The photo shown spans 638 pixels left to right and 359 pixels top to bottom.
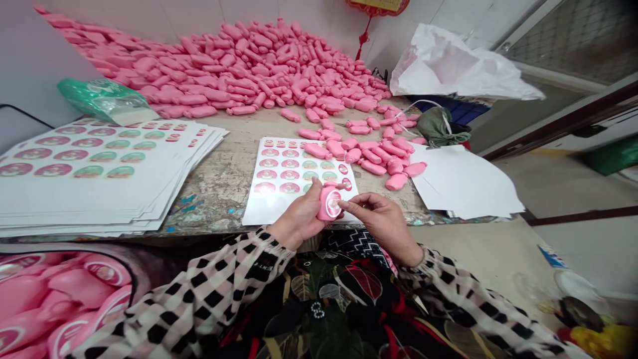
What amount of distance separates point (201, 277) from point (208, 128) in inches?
17.71

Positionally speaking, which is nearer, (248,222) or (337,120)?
(248,222)

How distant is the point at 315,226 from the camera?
24.0 centimetres

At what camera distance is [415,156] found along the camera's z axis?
53.0 centimetres

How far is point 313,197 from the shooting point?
246 millimetres

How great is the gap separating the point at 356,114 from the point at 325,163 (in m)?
0.42

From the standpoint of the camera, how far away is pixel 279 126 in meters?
0.52

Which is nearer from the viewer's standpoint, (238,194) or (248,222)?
(248,222)

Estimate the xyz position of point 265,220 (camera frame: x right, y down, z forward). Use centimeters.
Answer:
(-11.2, 10.9, 30.6)

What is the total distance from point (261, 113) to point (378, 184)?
504mm

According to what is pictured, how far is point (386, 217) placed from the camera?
21.9 cm

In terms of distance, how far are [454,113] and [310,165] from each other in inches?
43.81

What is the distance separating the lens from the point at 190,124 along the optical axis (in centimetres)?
42.2

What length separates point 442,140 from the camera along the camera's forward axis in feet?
1.91

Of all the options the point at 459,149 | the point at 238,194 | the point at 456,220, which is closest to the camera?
the point at 238,194

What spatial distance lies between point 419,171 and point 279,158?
409 mm

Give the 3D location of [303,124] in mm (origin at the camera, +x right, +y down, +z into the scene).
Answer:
(-64, -244, 540)

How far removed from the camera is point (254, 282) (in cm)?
18.2

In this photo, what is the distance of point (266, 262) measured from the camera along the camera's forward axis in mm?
188

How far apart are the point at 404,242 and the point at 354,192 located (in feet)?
0.64

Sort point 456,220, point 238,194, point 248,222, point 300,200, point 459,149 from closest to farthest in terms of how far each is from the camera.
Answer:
point 300,200 < point 248,222 < point 238,194 < point 456,220 < point 459,149

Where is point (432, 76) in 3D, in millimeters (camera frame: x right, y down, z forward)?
(562, -691, 801)

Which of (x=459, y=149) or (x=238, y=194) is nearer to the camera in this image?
(x=238, y=194)
